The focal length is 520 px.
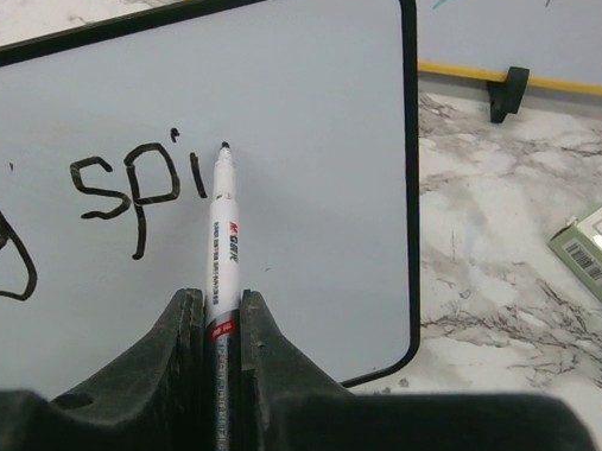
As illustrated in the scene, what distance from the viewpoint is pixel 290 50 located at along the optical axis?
190mm

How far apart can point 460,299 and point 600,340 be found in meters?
0.09

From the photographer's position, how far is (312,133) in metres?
0.21

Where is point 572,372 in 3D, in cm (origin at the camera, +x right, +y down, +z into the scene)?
(16.6, 9.1, 33.4)

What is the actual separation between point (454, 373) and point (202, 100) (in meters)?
0.23

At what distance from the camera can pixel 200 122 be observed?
19.4cm

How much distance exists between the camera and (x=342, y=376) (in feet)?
0.94

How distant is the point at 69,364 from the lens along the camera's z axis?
0.23 meters

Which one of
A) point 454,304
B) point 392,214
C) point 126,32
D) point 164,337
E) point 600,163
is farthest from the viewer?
point 600,163

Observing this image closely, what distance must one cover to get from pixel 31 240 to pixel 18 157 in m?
0.04

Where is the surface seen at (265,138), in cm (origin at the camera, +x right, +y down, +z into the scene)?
(-1.5, -3.4, 20.5)

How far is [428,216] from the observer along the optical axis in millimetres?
365

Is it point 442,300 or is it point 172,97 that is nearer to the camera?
point 172,97

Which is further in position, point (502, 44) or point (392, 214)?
point (502, 44)

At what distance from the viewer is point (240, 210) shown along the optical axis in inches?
8.58

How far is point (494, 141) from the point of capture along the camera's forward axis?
39.2 cm

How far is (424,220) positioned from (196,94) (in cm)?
21.8

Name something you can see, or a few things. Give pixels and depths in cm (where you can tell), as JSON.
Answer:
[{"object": "white marker", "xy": [222, 228]}, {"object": "whiteboard", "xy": [93, 163], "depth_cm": 18.9}]
